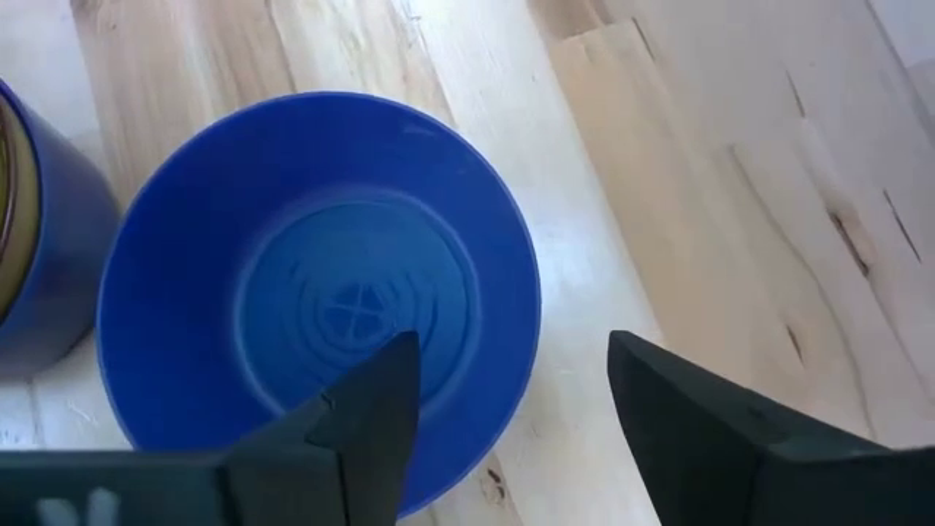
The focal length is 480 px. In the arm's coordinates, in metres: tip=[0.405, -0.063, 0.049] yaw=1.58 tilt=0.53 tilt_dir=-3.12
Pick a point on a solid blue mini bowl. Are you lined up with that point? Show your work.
Solid blue mini bowl: at (323, 233)
Going straight down, the gripper lands at: (505, 346)
Offset right in the image ≈ -0.064 m
Offset up in the image ≈ 0.041 m
Image right, in the arm's axes = (cos(yaw), sin(yaw)) = (cos(1.58), sin(1.58)) = (-0.009, 1.000)
Image up, in the arm's axes = (-sin(yaw), cos(yaw)) = (-1.000, -0.009)
Move = offset right * image right + offset up * image up = -0.064 * (-0.009, 1.000) + 0.041 * (-1.000, -0.009) = (-0.040, -0.064) m
Goal = tip + move = (0.405, -0.063) + (-0.040, -0.064) = (0.365, -0.127) m
Distance to move = sqrt((-0.040)^2 + (-0.064)^2) = 0.075 m
Lined up (within 0.02 m)? 0.075 >= 0.02, so no
